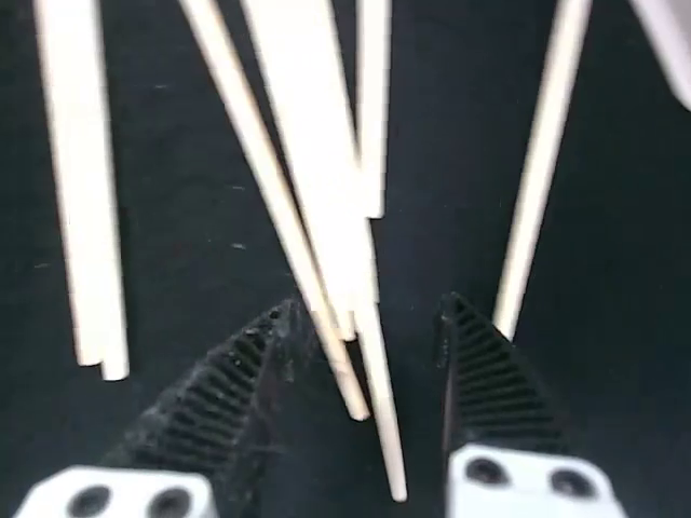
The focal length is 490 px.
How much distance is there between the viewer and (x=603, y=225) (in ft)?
0.542

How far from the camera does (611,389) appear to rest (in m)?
0.176

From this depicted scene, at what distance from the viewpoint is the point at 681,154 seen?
16.7 cm

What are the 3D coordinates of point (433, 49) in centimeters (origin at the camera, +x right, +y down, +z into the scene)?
(2.8, -6.1, 14.6)

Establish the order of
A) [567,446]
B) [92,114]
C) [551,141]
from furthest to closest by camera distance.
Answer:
[551,141], [92,114], [567,446]

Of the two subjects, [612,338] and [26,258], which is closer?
[26,258]

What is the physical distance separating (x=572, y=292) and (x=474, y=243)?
4.1 cm

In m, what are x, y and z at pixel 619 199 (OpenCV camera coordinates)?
(0.094, -0.018, 0.165)

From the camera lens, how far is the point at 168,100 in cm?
13.4

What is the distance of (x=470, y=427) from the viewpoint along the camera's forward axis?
8.8 centimetres

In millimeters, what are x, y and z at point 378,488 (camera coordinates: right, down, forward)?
(13, 78, 163)

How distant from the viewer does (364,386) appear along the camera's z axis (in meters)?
0.157

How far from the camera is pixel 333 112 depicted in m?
0.142

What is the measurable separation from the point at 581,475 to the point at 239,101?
117 millimetres

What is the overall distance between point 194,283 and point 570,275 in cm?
12.2

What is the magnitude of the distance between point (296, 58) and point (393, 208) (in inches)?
2.03

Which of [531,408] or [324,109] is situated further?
[324,109]

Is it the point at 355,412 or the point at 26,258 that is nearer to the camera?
the point at 26,258

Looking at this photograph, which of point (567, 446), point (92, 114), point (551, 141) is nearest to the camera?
point (567, 446)

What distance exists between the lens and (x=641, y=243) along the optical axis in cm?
16.9

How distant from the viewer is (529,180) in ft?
0.510

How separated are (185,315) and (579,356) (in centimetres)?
13.3

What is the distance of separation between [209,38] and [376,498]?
0.494ft
